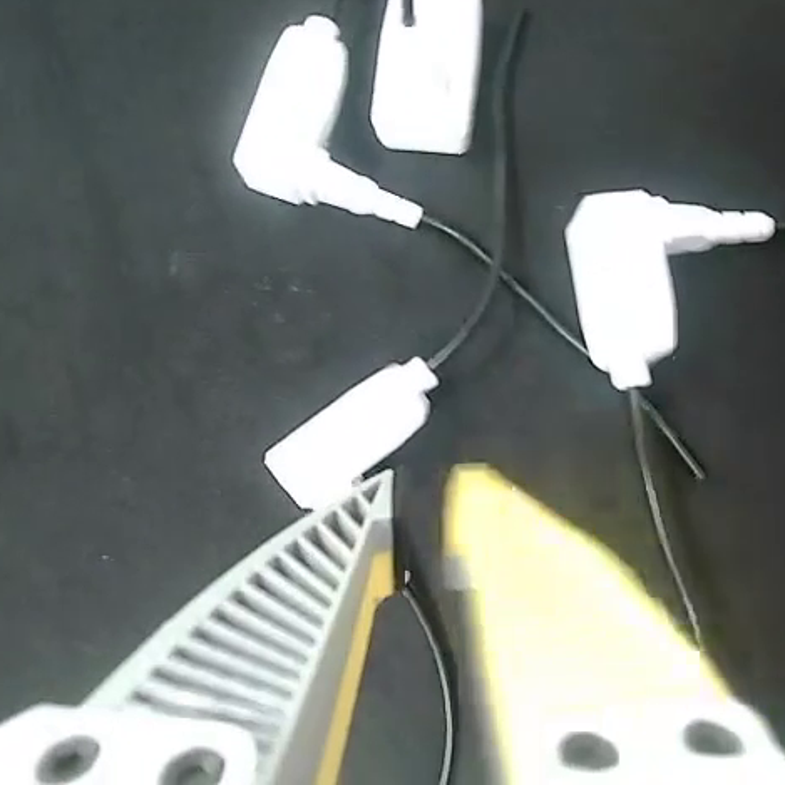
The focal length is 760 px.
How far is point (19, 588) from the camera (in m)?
0.27
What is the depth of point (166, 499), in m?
0.26
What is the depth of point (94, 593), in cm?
26.2
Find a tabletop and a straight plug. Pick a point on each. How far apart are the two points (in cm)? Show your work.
Tabletop: at (91, 315), depth ≈ 26.5 cm
Straight plug: at (348, 432), depth ≈ 22.6 cm
Difference in the image plane ≈ 10.1 cm
Depth difference = 26.5 - 22.6 = 3.9 cm
Straight-line distance = √(difference in the image plane² + depth difference²) = √(10.1² + 3.9²) = 10.8 cm
